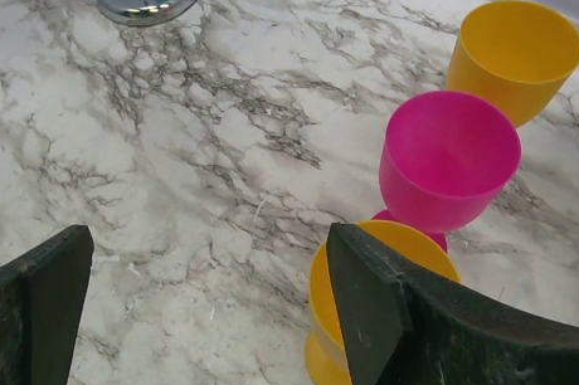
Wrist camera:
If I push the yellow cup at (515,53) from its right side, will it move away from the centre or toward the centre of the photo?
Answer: toward the centre
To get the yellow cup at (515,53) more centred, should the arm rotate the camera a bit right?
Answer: yes
